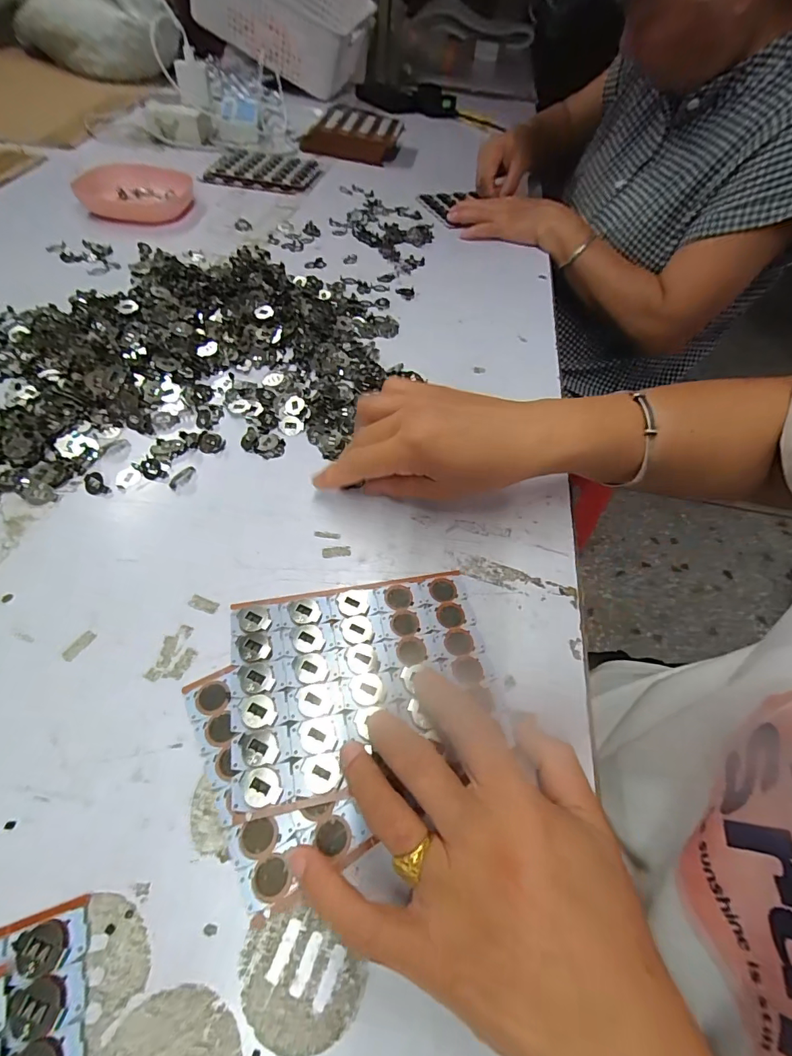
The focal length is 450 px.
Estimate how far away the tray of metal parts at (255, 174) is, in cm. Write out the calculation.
Edges: (211, 165), (319, 178)
Physical size ≈ 17.4 cm
Size in pixels = √((319 - 211)² + (178 - 165)²) = 109 px
Distance from the camera = focal length × physical size / size in pixels = 450 × 17.4 / 109 = 71.8 cm
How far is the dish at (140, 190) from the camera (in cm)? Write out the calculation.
Edges: (71, 187), (194, 198)
Physical size ≈ 16.4 cm
Size in pixels = √((194 - 71)² + (198 - 187)²) = 123 px
Distance from the camera = focal length × physical size / size in pixels = 450 × 16.4 / 123 = 60.0 cm
